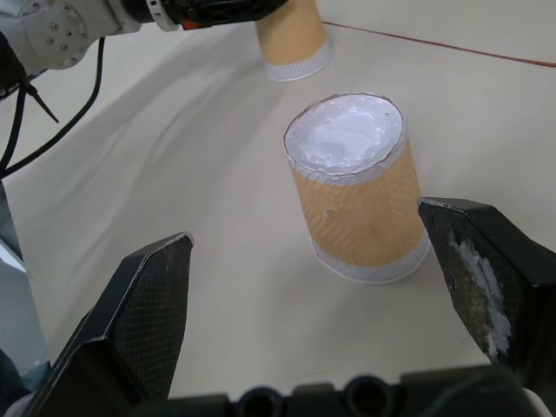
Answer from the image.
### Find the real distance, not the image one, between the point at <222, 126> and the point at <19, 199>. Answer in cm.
It's about 20.8 cm.

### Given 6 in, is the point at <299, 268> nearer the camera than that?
No.

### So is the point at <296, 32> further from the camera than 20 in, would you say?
No.

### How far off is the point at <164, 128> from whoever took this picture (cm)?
33.1 cm from the camera.

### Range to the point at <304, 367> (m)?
0.167 m.

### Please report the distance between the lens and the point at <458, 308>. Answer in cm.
Estimated at 8.4 cm.

